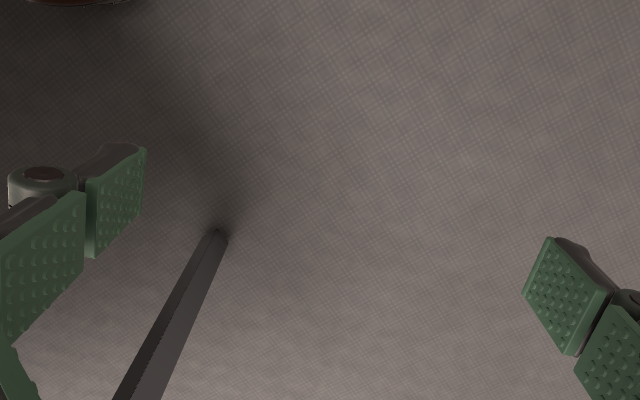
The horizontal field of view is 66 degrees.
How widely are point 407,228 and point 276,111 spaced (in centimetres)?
42.6

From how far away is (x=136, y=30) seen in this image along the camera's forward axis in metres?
1.05

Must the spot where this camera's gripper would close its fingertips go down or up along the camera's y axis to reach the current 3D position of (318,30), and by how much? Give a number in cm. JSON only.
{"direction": "up", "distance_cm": 36.6}

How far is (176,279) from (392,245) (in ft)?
1.87

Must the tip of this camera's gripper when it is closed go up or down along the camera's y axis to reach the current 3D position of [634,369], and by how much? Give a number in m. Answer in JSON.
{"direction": "down", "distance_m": 0.033}

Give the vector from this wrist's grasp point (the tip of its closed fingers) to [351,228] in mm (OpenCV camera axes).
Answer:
(70, 62, 1043)

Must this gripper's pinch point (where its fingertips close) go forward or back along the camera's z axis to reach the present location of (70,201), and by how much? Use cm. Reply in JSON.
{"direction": "back", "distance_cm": 5.1}

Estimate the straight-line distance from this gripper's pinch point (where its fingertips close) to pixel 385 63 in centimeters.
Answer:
94.8

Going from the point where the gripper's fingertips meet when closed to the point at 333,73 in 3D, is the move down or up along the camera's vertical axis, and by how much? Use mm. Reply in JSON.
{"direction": "up", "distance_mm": 284}

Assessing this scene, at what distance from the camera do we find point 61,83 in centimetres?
109.7

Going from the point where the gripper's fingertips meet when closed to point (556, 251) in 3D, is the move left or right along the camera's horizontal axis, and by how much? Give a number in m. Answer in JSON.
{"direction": "right", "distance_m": 0.069}

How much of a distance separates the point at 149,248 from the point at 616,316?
1.24 metres

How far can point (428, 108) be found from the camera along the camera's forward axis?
3.585ft

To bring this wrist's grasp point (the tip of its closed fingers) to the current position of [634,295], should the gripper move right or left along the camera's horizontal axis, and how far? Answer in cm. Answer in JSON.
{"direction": "right", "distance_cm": 8.0}

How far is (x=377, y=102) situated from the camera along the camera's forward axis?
3.579ft

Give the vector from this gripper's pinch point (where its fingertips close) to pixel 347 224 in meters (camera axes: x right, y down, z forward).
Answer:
(0.060, 0.052, 1.039)

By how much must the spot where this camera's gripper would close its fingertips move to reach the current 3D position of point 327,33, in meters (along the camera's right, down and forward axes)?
(0.008, -0.361, 0.868)

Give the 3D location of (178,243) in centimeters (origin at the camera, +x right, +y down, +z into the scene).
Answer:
(-35.9, 11.0, 124.5)

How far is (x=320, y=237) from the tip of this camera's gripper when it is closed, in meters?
1.06

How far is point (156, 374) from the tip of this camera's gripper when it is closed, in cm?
71.6
